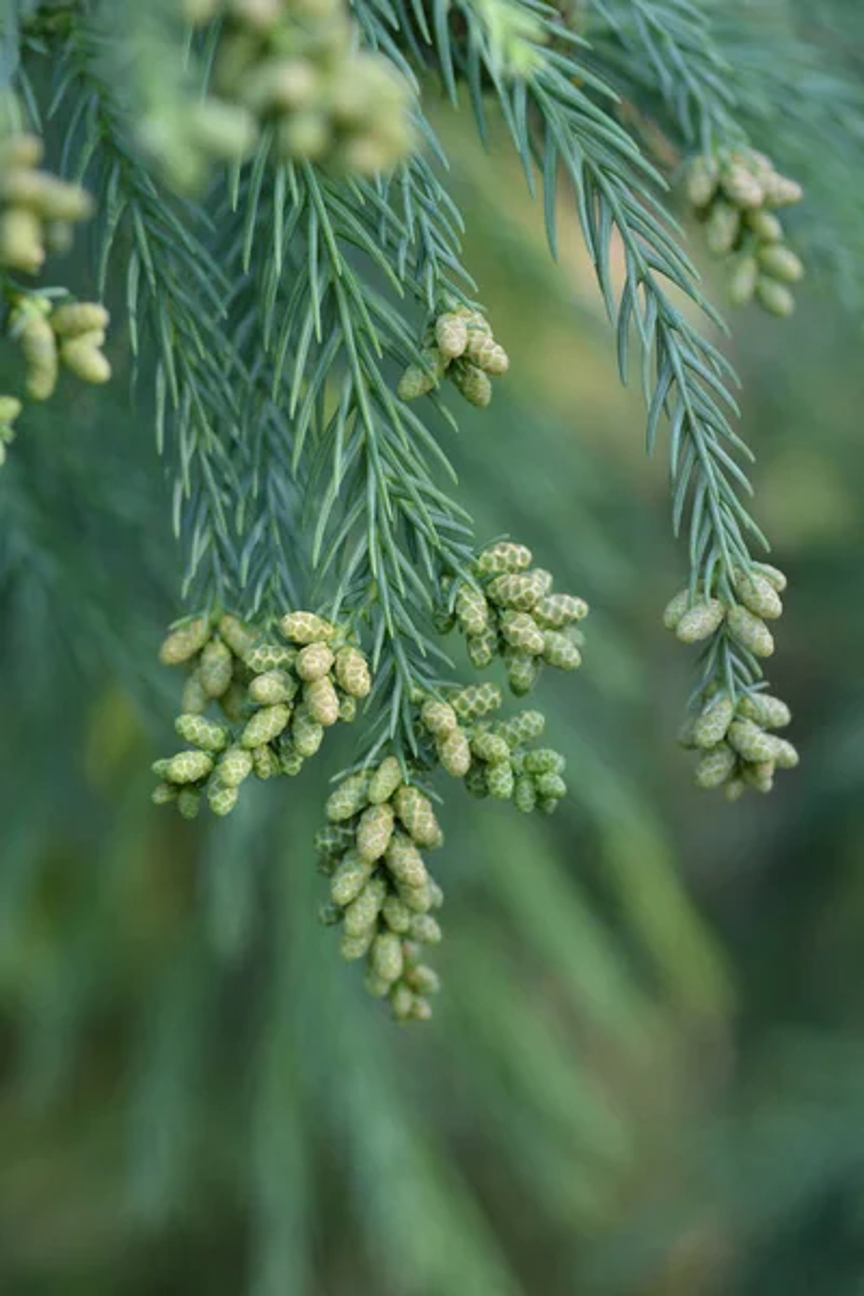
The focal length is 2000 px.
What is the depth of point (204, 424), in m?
0.207
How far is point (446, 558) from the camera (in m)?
0.197
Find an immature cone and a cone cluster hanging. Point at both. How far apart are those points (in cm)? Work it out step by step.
Immature cone: at (39, 357), depth ≈ 17.4 cm
Cone cluster hanging: at (383, 882), depth ≈ 19.6 cm
Difference in the image plane ≈ 5.6 cm
Depth difference = 19.6 - 17.4 = 2.2 cm
Distance = √(difference in the image plane² + depth difference²) = √(5.6² + 2.2²) = 6.0 cm
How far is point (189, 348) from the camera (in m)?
0.208
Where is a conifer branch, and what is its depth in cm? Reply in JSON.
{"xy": [163, 309], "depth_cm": 20.5}
